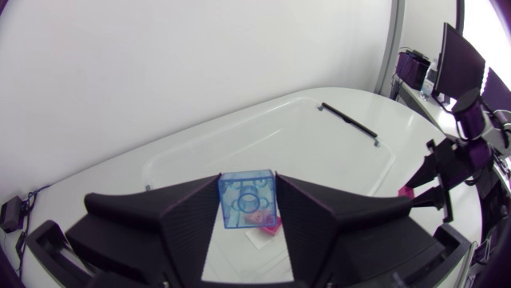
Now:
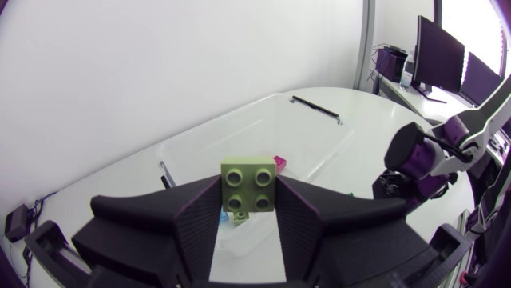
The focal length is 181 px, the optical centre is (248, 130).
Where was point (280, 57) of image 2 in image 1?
[302, 51]
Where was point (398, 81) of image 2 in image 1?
[419, 88]
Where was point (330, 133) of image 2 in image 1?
[363, 154]
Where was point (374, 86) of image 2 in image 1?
[393, 90]
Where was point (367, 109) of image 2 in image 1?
[390, 117]
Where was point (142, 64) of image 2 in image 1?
[143, 50]
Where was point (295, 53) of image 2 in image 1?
[318, 48]
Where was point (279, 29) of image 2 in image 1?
[303, 20]
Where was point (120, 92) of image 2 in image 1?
[117, 82]
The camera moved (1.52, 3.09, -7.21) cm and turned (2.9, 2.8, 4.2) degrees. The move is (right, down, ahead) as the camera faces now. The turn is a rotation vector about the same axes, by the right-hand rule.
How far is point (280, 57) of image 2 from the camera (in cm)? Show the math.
In image 1: (302, 51)
Lens distortion: too large to triangulate
Depth by eye ≈ 71.6 cm
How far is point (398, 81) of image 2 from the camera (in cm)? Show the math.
In image 1: (419, 88)
Lens distortion: too large to triangulate
Depth by eye ≈ 95.1 cm
